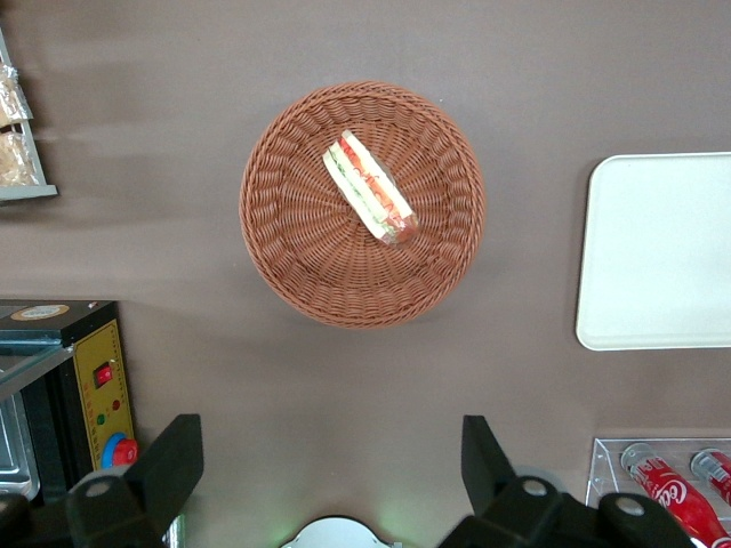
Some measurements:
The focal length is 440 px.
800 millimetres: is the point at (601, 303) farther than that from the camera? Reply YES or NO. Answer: NO.
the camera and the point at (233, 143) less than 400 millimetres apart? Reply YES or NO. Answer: NO.
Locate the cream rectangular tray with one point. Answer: (657, 251)
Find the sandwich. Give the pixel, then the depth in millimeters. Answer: (368, 186), 477 millimetres
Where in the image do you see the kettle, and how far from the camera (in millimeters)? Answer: I don't see any kettle in this image.
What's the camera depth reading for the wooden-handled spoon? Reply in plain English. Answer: I can't find the wooden-handled spoon in this picture.
